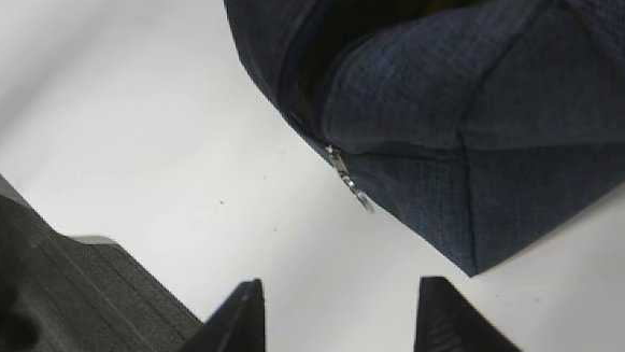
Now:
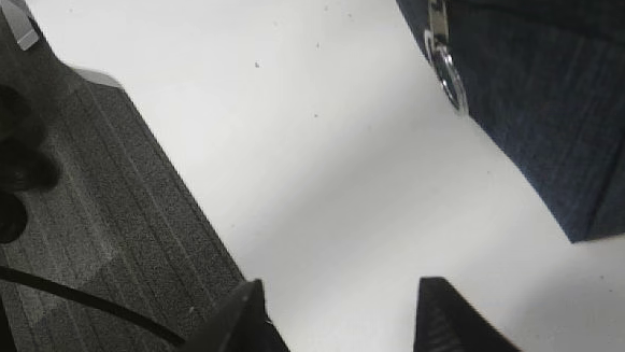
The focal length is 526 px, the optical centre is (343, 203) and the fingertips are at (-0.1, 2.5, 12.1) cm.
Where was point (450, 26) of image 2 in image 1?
[346, 165]
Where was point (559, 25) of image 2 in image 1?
[407, 156]
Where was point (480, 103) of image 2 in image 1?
[385, 200]
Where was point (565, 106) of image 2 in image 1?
[428, 197]
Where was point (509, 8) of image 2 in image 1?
[376, 152]
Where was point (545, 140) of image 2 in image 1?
[426, 218]
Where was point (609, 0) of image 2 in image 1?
[426, 143]
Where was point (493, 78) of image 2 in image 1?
[386, 186]
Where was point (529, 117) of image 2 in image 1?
[412, 207]
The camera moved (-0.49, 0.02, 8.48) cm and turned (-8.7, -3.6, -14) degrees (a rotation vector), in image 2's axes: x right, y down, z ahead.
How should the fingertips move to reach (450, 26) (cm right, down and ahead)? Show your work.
Same point in image 1: (346, 165)
Lens distortion: small
With the camera's turn undone = (346, 165) rotated by (8.7, 3.6, 14) degrees = (399, 90)
Disparity in y = 90 - 26 = 64 px
Pixels from centre = 90 - 203 = -113 px
Depth = (focal length * move down - pixels from centre * move ahead) / disparity = (526 * 0.02 - (-113) * 8.48) / 64 = (10.52 - (-958.24)) / 64 = 968.76 / 64 = 15.1 cm
Right of the camera = (x - centre x) * depth / focal length = (450 - 343) * 15.1 / 526 = 3.1 cm
Down from the camera = (y - centre y) * depth / focal length = (26 - 203) * 15.1 / 526 = -5.1 cm
Offset = (right, down, depth) - fingertips = (3.1, -5.1, 15.1) - (-0.1, 2.5, 12.1) = (3.2, -7.6, 3.0) cm
If I closed now, would that point be between the fingertips? no
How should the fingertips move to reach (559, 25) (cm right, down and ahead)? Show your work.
Same point in image 1: (407, 156)
Lens distortion: small
With the camera's turn undone = (407, 156) rotated by (8.7, 3.6, 14) degrees = (462, 95)
Disparity in x = 462 - 559 = -97 px
Pixels from centre = 462 - 343 = 119 px
Depth = (focal length * move right - pixels from centre * move ahead) / disparity = (526 * (-0.49) - 119 * 8.48) / (-97) = (-257.74 - 1009.12) / (-97) = -1266.86 / (-97) = 13.1 cm
Right of the camera = (x - centre x) * depth / focal length = (559 - 343) * 13.1 / 526 = 5.4 cm
Down from the camera = (y - centre y) * depth / focal length = (25 - 203) * 13.1 / 526 = -4.4 cm
Offset = (right, down, depth) - fingertips = (5.4, -4.4, 13.1) - (-0.1, 2.5, 12.1) = (5.5, -6.9, 1.0) cm
If I closed now, would that point be between the fingertips? no
